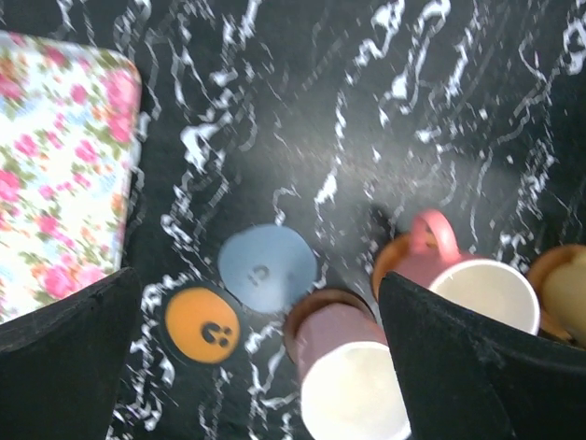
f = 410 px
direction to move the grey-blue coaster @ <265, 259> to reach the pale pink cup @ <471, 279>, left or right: right
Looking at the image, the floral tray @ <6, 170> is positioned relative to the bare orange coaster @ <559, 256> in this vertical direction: up.
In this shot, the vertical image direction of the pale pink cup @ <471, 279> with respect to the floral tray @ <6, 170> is down.
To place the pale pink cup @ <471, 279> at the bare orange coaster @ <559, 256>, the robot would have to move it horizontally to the right in the image.
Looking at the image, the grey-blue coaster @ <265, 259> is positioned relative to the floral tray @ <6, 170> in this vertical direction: down.
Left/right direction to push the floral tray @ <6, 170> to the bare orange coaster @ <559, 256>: right.
